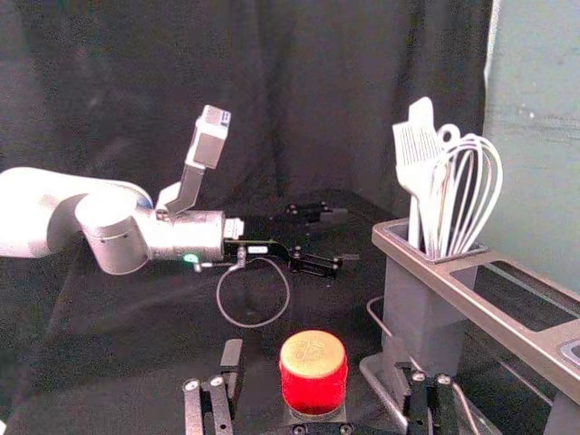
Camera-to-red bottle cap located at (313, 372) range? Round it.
15 centimetres
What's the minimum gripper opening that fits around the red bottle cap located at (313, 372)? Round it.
3 centimetres
